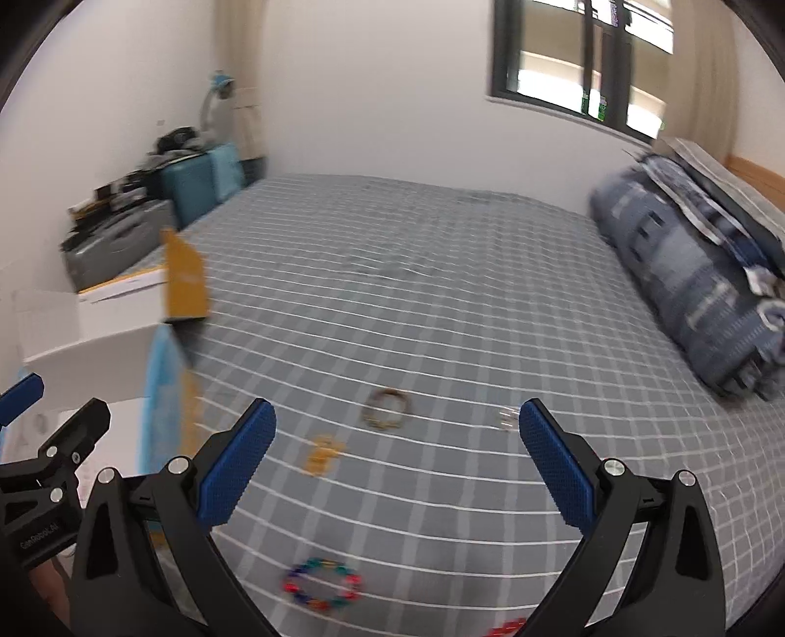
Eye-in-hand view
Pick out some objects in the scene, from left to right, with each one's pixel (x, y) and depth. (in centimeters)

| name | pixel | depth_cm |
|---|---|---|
| teal suitcase | [189, 182] | 83.5 |
| brown bracelet | [372, 404] | 36.8 |
| clear plastic hair clip | [508, 416] | 35.7 |

